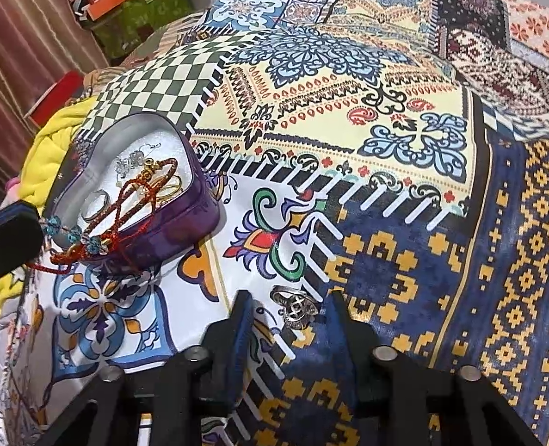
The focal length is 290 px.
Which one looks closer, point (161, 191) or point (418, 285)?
point (418, 285)

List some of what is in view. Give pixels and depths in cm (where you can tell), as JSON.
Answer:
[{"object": "purple heart-shaped tin", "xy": [183, 219], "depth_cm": 13.4}, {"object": "braided red bracelet", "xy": [151, 188]}, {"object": "cloth", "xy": [434, 155], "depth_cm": 11.4}, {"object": "chunky silver ring", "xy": [295, 308]}]

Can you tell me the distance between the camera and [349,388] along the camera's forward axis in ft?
0.23

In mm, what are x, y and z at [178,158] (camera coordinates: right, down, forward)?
(-52, -34, 145)

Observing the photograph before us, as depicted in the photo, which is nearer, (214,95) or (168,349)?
(168,349)

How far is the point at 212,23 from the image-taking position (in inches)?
14.92

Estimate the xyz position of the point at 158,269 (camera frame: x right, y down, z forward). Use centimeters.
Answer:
(-6.2, 2.4, 14.4)

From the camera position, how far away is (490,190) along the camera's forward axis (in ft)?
0.33

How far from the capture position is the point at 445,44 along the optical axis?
1.020 feet

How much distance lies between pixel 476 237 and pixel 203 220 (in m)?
0.13

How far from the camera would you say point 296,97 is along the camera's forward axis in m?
0.15

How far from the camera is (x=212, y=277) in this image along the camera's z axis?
13.4 centimetres

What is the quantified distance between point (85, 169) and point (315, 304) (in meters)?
0.16

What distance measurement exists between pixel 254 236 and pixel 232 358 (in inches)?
2.88

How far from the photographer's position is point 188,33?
39.3 cm

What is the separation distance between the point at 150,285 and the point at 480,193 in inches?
6.59

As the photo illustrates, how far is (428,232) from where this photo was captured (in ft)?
0.36
